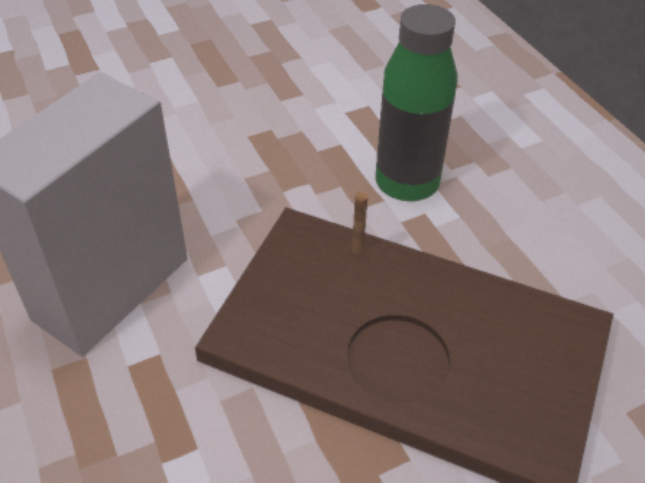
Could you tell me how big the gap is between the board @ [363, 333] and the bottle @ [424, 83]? Approximately 5cm.
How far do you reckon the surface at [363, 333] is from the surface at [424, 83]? Approximately 14cm.
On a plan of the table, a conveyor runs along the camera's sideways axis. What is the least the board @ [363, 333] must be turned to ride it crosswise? Approximately 68 deg.
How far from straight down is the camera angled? Approximately 41 deg.
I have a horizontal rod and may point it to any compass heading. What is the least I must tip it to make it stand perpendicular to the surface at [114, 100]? Approximately 90 deg.
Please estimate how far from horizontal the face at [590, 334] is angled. Approximately 0 deg.
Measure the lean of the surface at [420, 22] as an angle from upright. Approximately 90 deg.
